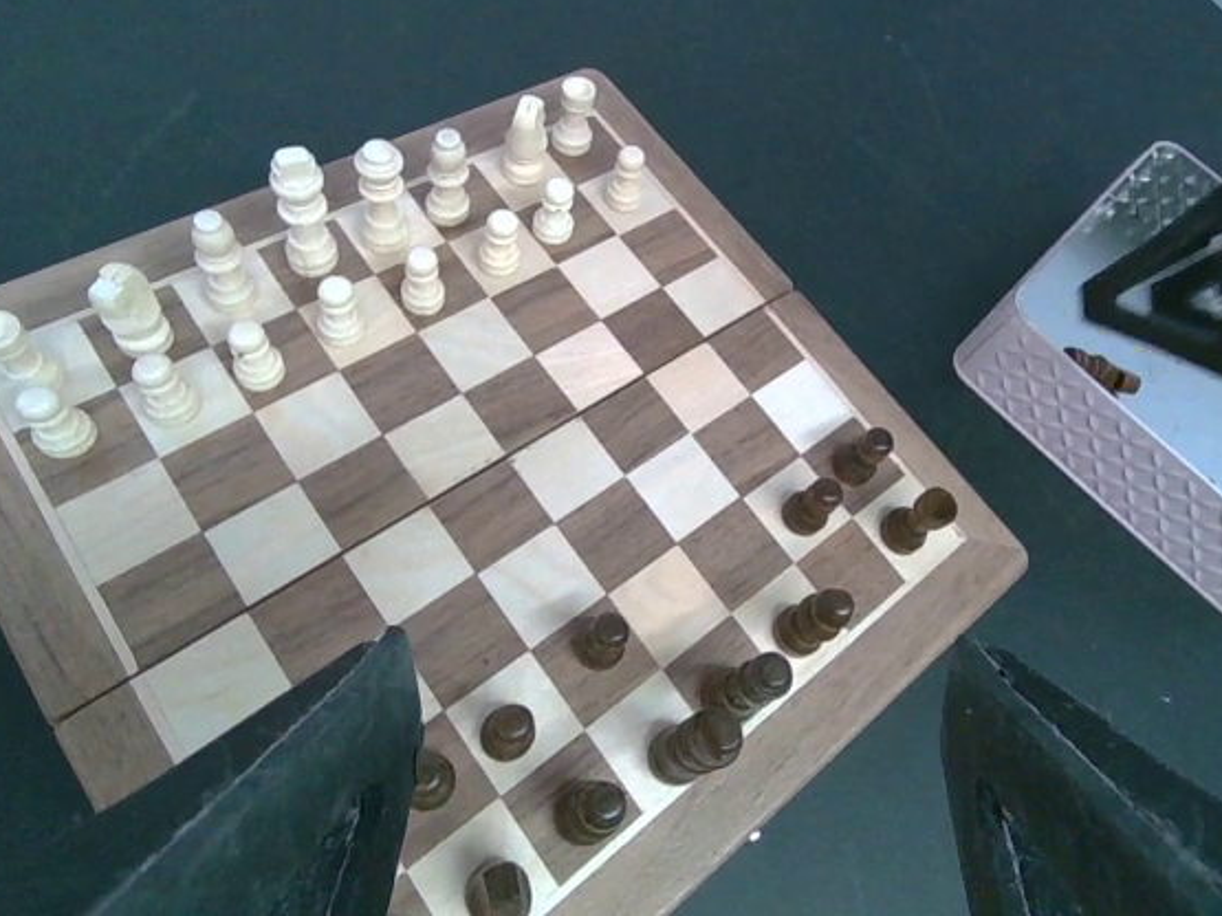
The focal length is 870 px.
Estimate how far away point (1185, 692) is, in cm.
34.4
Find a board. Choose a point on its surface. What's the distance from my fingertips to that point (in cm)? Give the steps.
Where the fingertips would meet: at (685, 692), depth ≈ 9.6 cm
Board: at (531, 459), depth ≈ 29.9 cm
Ahead = object depth - fingertip depth = 29.9 - 9.6 = 20.3 cm
Right of the fingertips ≈ -5.2 cm
Down from the fingertips ≈ -1.1 cm
Straight-line distance = √(ahead² + right² + down²) = √(20.3² + (-5.2)² + (-1.1)²) = 21.0 cm
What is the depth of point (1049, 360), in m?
0.351
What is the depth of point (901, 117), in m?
0.469
